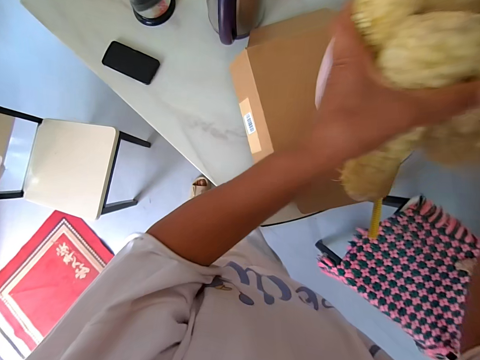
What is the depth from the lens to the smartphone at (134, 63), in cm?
69.4
